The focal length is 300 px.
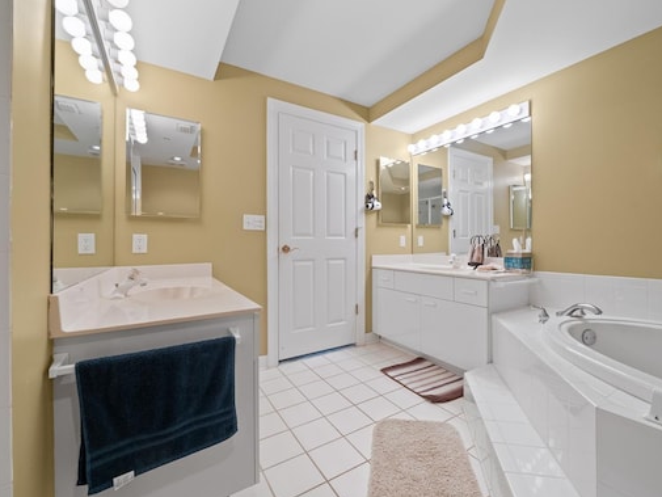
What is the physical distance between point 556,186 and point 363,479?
2.17m

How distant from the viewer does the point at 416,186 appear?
125 inches

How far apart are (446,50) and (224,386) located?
2505 mm

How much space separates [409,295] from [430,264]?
0.66 m

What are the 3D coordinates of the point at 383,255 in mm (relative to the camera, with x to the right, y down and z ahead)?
(571, 74, 3086)

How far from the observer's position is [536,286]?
6.80ft

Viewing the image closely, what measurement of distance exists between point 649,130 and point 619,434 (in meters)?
1.70

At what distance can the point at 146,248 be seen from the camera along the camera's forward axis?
2066 mm

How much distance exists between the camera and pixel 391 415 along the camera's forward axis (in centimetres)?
171

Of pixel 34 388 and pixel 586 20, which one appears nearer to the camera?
pixel 34 388

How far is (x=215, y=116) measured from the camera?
2344 mm

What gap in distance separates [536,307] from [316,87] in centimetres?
255

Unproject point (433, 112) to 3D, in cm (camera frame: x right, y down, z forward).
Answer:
(97, -126, 273)

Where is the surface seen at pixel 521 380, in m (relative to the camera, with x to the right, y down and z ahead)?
(0.98, 0.68, 1.44)

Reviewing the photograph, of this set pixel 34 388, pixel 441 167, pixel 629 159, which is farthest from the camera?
pixel 441 167

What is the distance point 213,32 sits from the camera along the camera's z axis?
181cm

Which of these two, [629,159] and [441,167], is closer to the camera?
[629,159]

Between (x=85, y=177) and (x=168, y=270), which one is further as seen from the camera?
(x=168, y=270)

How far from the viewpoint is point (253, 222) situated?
2.47 meters

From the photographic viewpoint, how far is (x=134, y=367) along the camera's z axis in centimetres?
91

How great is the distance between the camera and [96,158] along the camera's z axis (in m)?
1.53

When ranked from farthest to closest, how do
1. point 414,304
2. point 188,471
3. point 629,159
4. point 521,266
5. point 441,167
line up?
point 441,167 > point 414,304 > point 521,266 > point 629,159 > point 188,471

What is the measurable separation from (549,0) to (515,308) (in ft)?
5.81
